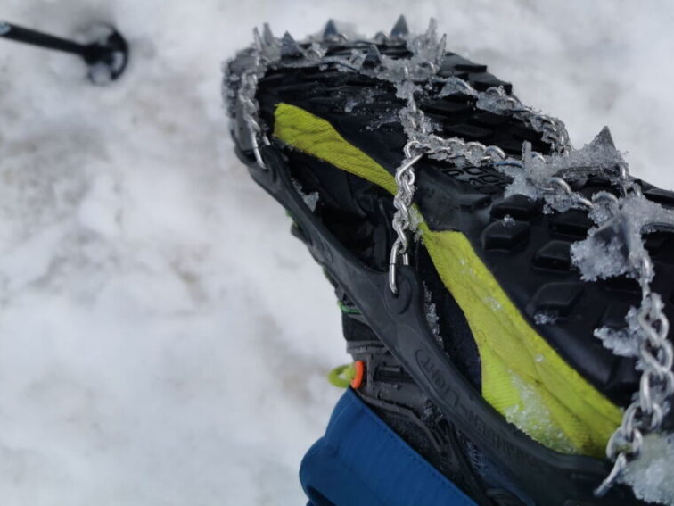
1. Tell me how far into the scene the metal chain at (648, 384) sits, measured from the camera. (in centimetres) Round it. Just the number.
39
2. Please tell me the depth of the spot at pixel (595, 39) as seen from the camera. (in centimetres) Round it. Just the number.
85
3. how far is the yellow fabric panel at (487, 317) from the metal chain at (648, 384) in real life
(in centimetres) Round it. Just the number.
8
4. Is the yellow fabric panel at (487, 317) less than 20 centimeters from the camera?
Nope.
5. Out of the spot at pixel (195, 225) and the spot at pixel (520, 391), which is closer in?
spot at pixel (520, 391)
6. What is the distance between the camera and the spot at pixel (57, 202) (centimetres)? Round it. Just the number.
84
